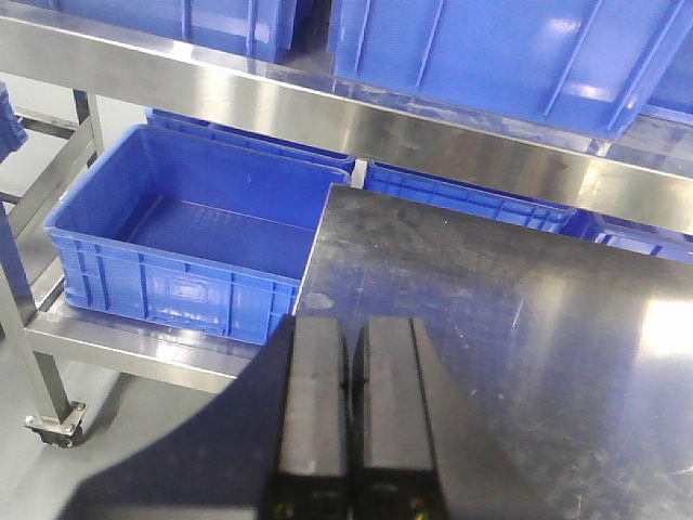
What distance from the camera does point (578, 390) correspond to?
407 millimetres

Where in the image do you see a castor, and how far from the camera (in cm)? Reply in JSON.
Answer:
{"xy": [55, 428], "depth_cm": 90.7}

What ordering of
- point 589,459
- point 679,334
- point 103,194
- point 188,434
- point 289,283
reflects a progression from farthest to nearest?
1. point 103,194
2. point 289,283
3. point 679,334
4. point 589,459
5. point 188,434

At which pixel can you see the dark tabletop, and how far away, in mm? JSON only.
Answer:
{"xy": [519, 326], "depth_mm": 446}

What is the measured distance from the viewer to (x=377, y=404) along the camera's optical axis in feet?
0.29

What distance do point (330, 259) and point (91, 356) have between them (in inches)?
19.57

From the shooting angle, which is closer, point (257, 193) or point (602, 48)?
point (602, 48)

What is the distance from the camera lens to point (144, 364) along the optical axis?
78.5 centimetres

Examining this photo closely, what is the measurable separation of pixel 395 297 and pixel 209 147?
0.72 m

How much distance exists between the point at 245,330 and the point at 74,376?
1.551 ft

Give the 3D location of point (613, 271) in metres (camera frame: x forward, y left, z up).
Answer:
(0.523, -0.272, -0.034)

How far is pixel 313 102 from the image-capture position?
0.46 metres

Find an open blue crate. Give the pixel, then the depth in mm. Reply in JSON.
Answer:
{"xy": [185, 229], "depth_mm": 937}

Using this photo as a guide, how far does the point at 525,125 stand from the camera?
1.546ft

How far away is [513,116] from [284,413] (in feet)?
1.48

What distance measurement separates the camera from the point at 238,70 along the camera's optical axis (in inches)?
19.10

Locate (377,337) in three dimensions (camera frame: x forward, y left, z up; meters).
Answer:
(0.107, -0.009, -0.020)

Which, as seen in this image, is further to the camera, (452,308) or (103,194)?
(103,194)

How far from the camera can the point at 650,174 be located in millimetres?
486

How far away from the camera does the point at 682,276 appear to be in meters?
0.54
